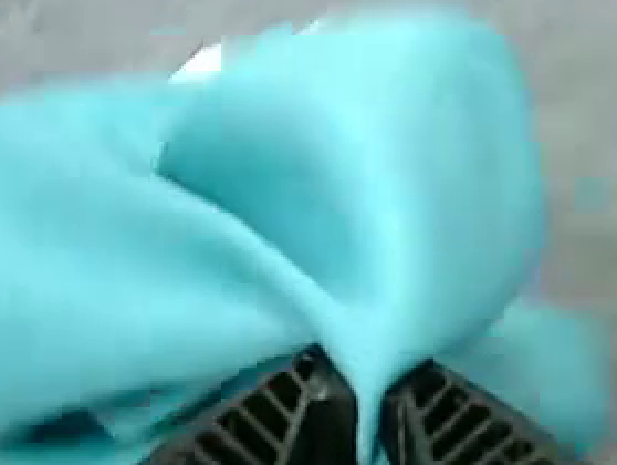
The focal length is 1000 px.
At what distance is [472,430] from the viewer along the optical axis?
4.31 inches

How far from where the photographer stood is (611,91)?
0.406m

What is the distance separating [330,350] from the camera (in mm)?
127

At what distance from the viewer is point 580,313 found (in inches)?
14.42

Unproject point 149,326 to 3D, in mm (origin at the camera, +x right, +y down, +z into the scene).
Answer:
(-22, 13, 142)

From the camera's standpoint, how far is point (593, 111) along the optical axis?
0.403 metres

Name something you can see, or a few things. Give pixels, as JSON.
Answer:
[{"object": "teal shirt", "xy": [259, 215]}]

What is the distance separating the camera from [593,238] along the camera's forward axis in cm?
37.8

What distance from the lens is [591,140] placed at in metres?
0.397

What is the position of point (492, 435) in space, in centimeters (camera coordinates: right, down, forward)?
(1.9, 2.1, 10.5)

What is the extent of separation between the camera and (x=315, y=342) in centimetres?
13.3
